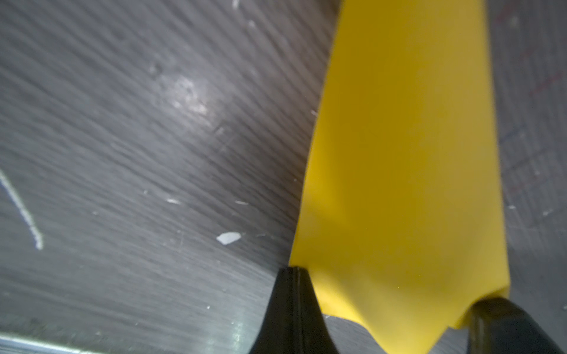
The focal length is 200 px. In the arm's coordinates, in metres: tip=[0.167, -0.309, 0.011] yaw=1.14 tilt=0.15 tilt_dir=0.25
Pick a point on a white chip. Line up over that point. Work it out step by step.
White chip: at (228, 238)
Spot straight below the gripper: (288, 278)
Gap right in the picture ≈ -0.024 m
Gap up in the picture ≈ 0.030 m
Picture right, in the arm's axes = (cos(yaw), sin(yaw)) = (cos(1.14), sin(1.14)) = (0.418, 0.909)
Picture up, in the arm's axes = (-sin(yaw), cos(yaw)) = (-0.909, 0.418)
Move = gap right · picture right + gap up · picture up = -0.024 · (0.418, 0.909) + 0.030 · (-0.909, 0.418) = (-0.037, -0.009) m
New position = tip + move = (0.167, -0.309) + (-0.037, -0.009) = (0.130, -0.318) m
Length of the move = √((-0.037)² + (-0.009)²) = 0.038 m
Lined up already (within 0.02 m)? 0.038 ≥ 0.02, so no
